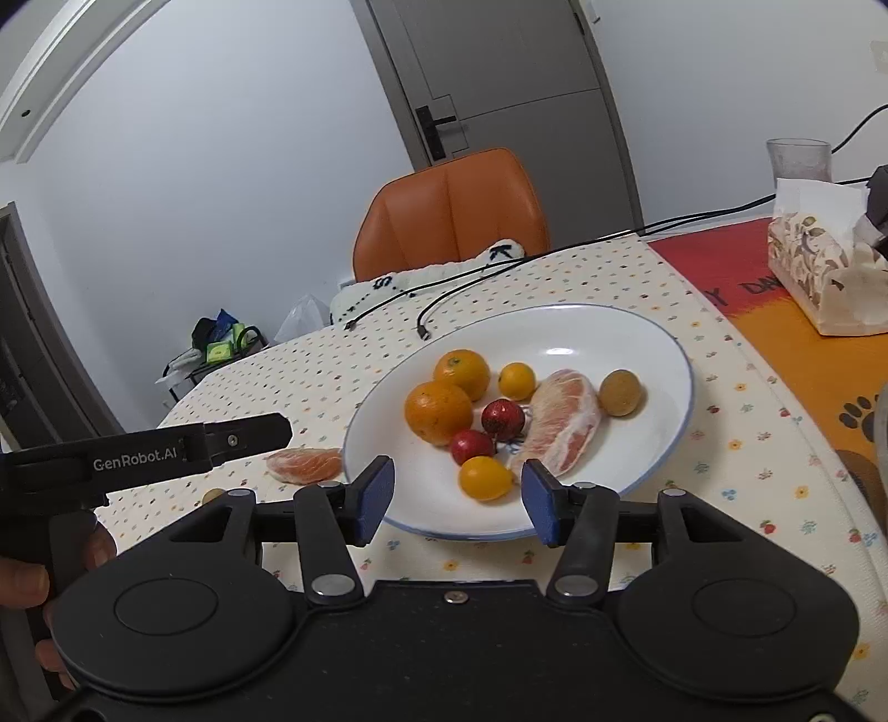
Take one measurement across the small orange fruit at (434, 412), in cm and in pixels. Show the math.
Physical span ≈ 4.0 cm
Edges: (412, 430), (463, 391)
Apparent span = √((463 - 412)² + (430 - 391)²) = 64 px
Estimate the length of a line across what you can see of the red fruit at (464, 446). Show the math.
Physical span ≈ 2.4 cm
Edges: (450, 451), (491, 439)
Apparent span = √((491 - 450)² + (451 - 439)²) = 43 px
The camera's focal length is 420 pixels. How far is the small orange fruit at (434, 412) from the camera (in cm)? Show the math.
Distance from the camera = focal length · physical span / apparent span = 420 · 4.0 / 64 = 26.2 cm
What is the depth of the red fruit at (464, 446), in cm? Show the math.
Distance from the camera = focal length · physical span / apparent span = 420 · 2.4 / 43 = 23.4 cm
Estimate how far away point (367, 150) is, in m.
1.54
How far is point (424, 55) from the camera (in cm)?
132.3
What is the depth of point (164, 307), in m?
1.88
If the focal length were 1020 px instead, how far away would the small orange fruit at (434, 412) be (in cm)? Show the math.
Distance from the camera = focal length · physical span / apparent span = 1020 · 4.0 / 64 = 63.8 cm
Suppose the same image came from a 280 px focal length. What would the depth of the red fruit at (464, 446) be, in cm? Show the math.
Distance from the camera = focal length · physical span / apparent span = 280 · 2.4 / 43 = 15.6 cm
